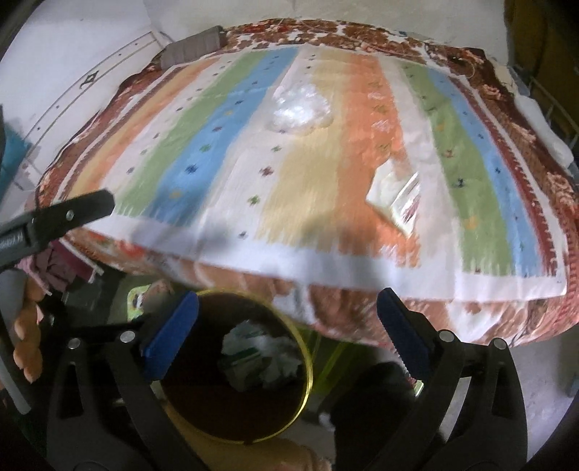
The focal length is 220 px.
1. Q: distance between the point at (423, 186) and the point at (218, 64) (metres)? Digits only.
0.848
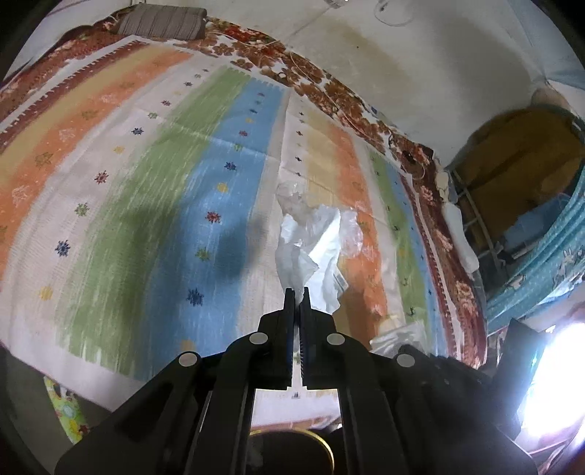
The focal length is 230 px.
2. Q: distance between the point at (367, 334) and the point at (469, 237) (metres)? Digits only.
1.007
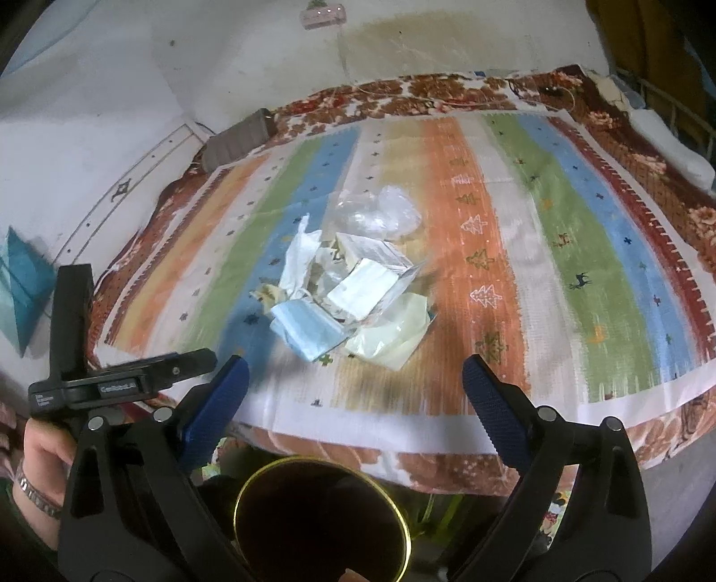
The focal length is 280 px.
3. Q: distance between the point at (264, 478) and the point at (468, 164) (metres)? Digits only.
0.666
